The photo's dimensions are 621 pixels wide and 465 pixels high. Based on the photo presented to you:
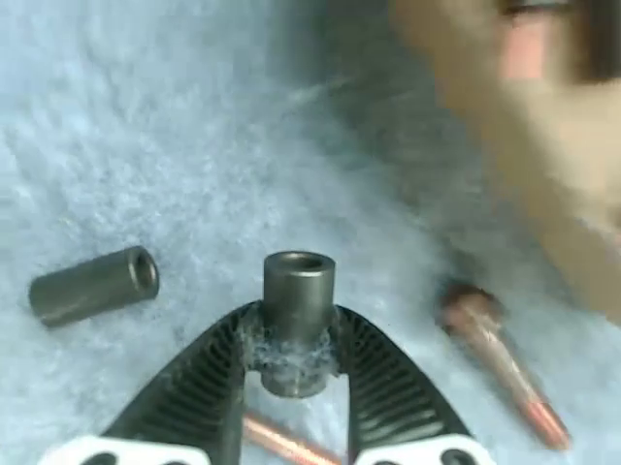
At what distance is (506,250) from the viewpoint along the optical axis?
153 millimetres

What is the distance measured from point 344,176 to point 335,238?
2.2 centimetres

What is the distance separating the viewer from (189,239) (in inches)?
6.00

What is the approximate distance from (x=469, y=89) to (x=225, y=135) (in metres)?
0.077

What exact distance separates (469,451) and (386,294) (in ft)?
0.268

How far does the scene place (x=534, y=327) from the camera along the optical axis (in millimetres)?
158

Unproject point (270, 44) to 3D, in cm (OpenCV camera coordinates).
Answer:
(-1.6, -6.1, 14.0)

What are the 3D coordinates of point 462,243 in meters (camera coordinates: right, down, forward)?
(0.049, 0.004, 0.153)

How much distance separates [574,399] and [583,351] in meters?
0.019

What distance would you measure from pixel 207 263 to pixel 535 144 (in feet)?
0.356

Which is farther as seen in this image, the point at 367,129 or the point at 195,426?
the point at 367,129

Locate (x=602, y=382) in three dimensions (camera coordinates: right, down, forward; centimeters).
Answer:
(10.3, 5.5, 16.1)

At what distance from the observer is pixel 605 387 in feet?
0.529

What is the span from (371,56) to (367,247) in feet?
0.207

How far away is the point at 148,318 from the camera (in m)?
0.157

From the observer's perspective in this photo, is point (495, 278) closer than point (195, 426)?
No

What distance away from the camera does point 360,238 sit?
15.2cm

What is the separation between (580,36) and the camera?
5.23 inches

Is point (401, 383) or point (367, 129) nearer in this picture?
point (401, 383)

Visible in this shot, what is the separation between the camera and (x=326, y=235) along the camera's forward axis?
0.152 m

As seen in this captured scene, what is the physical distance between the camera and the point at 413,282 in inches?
6.11
